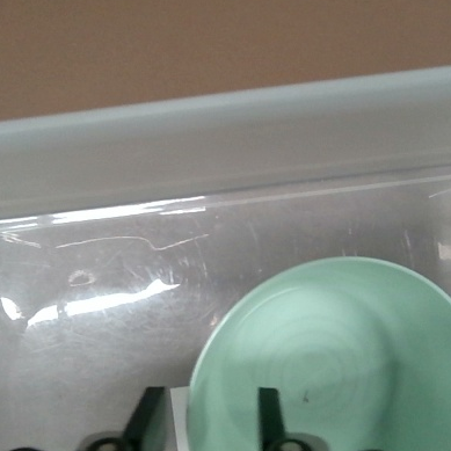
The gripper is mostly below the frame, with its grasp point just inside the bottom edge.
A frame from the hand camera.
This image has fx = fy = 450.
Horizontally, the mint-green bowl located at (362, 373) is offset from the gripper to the right.
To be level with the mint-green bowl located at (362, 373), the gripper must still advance 0.055 m.
